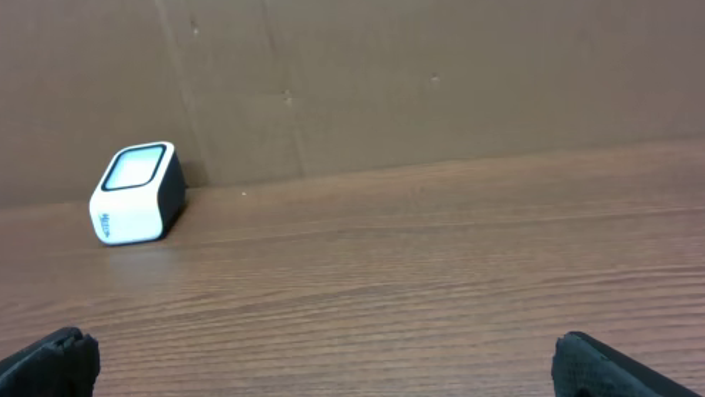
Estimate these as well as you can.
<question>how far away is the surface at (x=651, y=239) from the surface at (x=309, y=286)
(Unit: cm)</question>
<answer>about 30.4 centimetres</answer>
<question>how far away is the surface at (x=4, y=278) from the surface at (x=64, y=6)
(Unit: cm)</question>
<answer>about 36.2 centimetres</answer>
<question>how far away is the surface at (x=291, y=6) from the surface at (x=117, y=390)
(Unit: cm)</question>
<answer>about 45.0 centimetres</answer>
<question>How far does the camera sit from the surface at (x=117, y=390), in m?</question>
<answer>about 0.350 metres</answer>
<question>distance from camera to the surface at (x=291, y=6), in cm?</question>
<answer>about 55.9 centimetres</answer>
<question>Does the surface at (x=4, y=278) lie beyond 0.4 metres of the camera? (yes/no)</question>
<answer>yes</answer>
